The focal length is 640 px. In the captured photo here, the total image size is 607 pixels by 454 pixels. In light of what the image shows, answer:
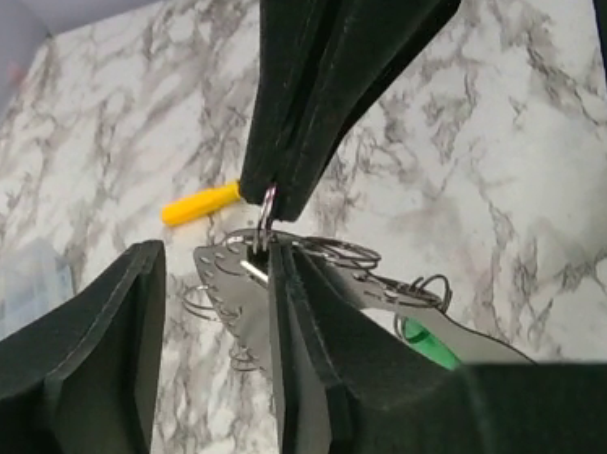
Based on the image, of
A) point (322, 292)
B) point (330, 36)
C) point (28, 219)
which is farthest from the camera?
point (28, 219)

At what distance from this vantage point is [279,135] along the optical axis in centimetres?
15.2

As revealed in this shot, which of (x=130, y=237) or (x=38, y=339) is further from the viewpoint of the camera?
(x=130, y=237)

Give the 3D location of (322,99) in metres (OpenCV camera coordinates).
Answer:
(0.004, -0.029, 0.142)

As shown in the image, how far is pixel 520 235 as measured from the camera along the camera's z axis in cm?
43.1

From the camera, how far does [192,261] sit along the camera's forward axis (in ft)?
1.753

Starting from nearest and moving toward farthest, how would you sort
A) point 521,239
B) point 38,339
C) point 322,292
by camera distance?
point 38,339, point 322,292, point 521,239

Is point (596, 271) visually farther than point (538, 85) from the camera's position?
No

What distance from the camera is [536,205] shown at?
43.8 centimetres

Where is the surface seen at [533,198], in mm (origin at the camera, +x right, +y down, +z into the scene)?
(153, -20, 441)

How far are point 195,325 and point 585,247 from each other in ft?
0.919

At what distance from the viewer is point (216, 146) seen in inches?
23.69

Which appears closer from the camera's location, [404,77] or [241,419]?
[241,419]

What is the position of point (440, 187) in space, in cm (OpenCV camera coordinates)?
(9.9, -3.0, 47.6)

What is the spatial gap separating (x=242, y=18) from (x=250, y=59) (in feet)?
0.256

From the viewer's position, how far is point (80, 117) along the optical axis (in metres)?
0.732

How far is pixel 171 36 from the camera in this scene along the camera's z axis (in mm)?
746

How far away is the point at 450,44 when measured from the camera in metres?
0.548

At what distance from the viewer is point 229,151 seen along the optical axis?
590 millimetres

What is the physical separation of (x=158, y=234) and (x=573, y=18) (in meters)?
0.390

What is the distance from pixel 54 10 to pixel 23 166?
28.8 cm

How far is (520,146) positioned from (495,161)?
0.020 meters

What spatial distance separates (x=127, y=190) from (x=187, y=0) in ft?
0.966
